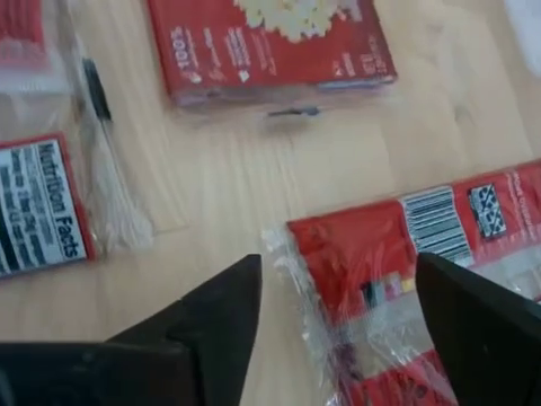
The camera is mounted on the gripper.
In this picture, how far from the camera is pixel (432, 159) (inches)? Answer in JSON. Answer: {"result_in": 6.6}
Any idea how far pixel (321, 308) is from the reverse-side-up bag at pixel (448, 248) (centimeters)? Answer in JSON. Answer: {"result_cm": 6.0}
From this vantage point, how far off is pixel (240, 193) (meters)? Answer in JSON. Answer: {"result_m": 0.142}
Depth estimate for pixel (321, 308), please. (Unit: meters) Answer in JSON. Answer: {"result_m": 0.131}
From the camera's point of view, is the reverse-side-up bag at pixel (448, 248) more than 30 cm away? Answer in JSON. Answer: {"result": false}
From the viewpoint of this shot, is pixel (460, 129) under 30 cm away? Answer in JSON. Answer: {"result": true}
